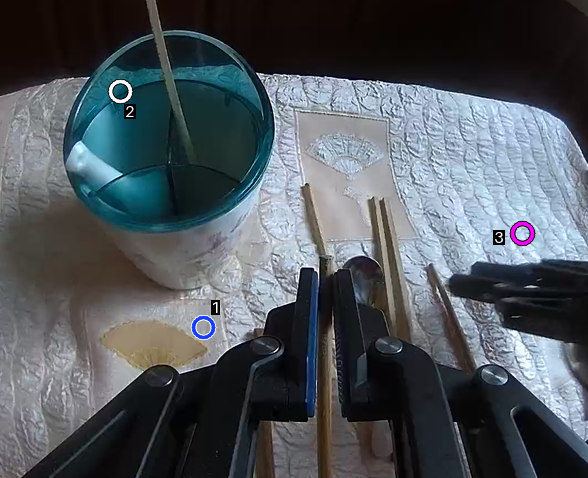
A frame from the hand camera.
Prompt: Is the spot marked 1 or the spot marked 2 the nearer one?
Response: spot marked 2

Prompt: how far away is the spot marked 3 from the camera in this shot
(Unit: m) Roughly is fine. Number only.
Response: 0.34

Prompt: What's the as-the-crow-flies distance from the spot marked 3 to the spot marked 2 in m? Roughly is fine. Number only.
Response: 0.43

